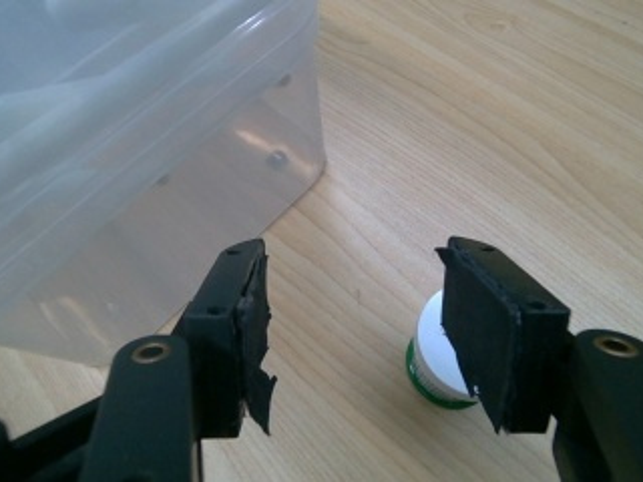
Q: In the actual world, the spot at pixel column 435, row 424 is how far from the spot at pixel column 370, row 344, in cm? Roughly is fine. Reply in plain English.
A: 4 centimeters or so.
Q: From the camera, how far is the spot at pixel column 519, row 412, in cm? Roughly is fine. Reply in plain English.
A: 7 centimeters.
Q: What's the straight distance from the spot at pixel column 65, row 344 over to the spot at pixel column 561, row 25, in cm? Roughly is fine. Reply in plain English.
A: Roughly 33 centimeters.
